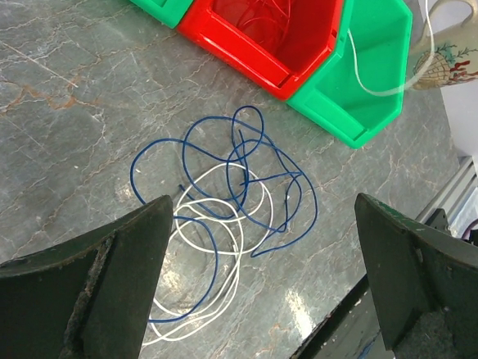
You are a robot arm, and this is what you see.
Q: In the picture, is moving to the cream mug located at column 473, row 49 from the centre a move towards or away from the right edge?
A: Towards
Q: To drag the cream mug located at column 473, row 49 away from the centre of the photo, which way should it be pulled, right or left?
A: Right
